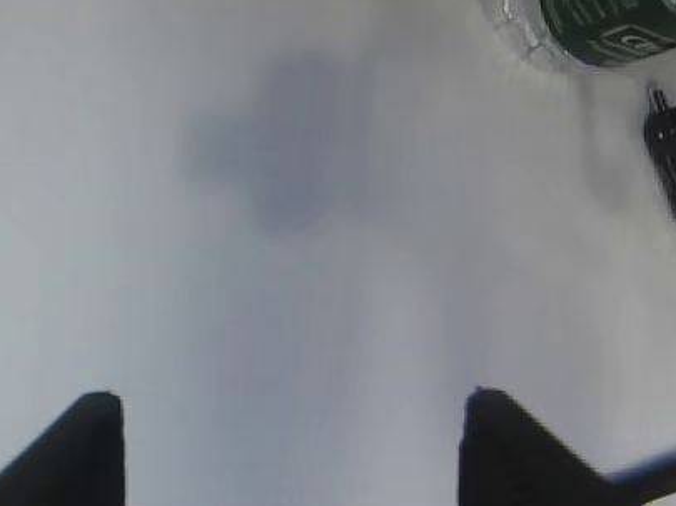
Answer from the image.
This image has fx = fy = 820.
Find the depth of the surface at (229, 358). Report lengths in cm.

Approximately 29.6 centimeters.

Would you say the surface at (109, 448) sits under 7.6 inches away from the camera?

yes

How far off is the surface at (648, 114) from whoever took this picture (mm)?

Looks like 358 millimeters.

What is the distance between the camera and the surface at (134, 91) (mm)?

The depth is 283 millimeters.

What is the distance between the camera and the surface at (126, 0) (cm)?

Depth: 28.2 centimeters.

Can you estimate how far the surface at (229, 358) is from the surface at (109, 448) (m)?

Somewhere around 0.190 meters.

